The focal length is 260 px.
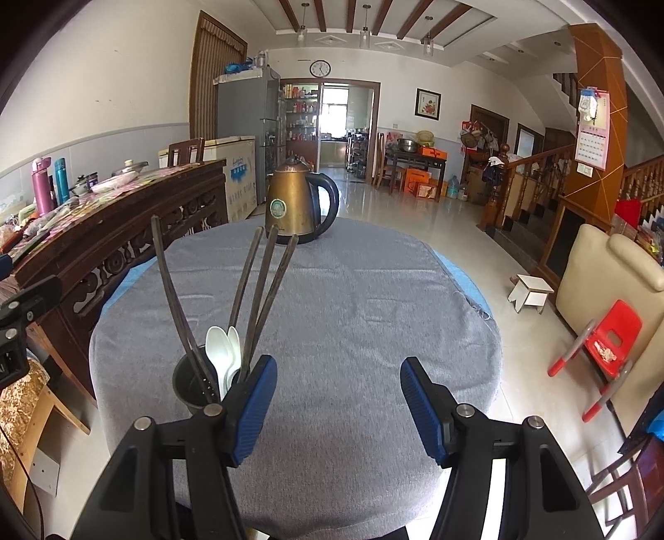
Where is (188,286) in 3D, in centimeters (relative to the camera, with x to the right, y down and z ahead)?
(-32.2, -1.3, 48.9)

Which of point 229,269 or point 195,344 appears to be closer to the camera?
point 195,344

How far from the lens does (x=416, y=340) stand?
1.332 ft

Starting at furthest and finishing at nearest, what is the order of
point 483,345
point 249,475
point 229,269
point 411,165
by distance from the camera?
point 411,165 → point 229,269 → point 483,345 → point 249,475

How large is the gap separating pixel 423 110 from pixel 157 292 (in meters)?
5.003

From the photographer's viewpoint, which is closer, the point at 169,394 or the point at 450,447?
the point at 450,447

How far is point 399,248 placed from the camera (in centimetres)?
69.2

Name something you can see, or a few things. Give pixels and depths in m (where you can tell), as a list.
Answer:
- white stool [531, 293]: 1.384 m
- dark metal utensil holder [192, 384]: 0.222 m
- brass-coloured electric kettle [297, 204]: 0.627 m
- cream sofa [610, 283]
- grey tablecloth [332, 299]: 0.483 m

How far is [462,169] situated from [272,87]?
12.353ft

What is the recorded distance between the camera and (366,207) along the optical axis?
10.176 feet

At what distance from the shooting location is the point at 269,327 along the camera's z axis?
1.352ft

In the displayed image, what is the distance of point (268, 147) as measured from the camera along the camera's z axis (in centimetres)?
274.7

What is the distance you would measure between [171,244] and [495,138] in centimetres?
567.8

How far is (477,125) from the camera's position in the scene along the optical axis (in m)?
3.603

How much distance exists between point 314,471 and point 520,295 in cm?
182.7

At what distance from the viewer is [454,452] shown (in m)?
0.062

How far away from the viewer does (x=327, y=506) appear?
19.4 centimetres

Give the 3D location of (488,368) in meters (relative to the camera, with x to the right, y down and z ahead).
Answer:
(0.253, 0.125, 0.356)
